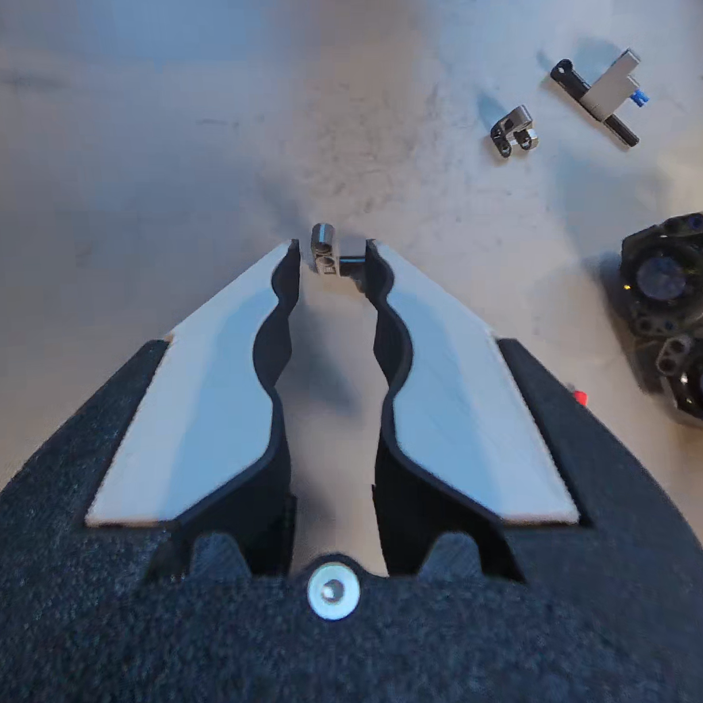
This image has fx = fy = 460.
How far is the grey counter at (x=145, y=38) from me, looking through this camera? Answer: approx. 165 mm
How far is point (x=506, y=6) from me, looking through this camera? Answer: approx. 216 mm
How far is the small dark connector at (x=513, y=130) from me, looking through this camera? Answer: approx. 190 mm
How far is point (x=695, y=117) from me, looking through this camera? Answer: approx. 234 mm
How far is the grey block at (x=599, y=97) from me, looking through this camera? Answer: approx. 209 mm
How far is point (x=42, y=684) from me, looking through this camera? Answer: approx. 49 mm
